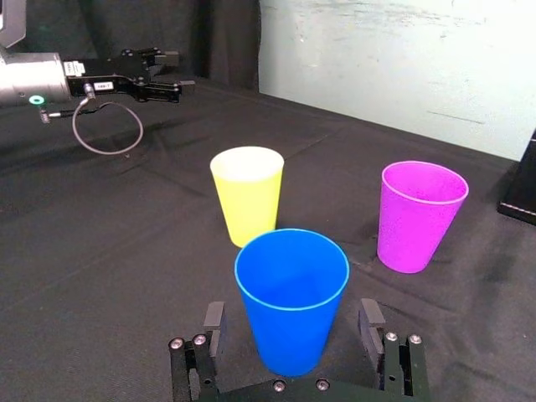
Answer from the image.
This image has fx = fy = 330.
In the real world, how wide is the purple cup at <423, 180>? Reply in plain English.

The purple cup at <423, 180> has a width of 2.2 inches.

Can you estimate how long the purple cup at <423, 180> is? Reply in plain English.

In real life, the purple cup at <423, 180> is about 3.7 inches long.

Any idea how far the yellow-green cup at <246, 172> is from the purple cup at <423, 180>? Reply in plain English.

The segment joining the yellow-green cup at <246, 172> and the purple cup at <423, 180> has a length of 6.3 inches.

Which one is closer up, the purple cup at <423, 180> or the small white label at <106, 85>? Reply in plain English.

In this photo, of the purple cup at <423, 180> and the small white label at <106, 85>, the one closer to the camera is the purple cup.

In this image, which is closer: the yellow-green cup at <246, 172> or the blue cup at <291, 271>? Reply in plain English.

Of the yellow-green cup at <246, 172> and the blue cup at <291, 271>, nearest the camera position is the blue cup.

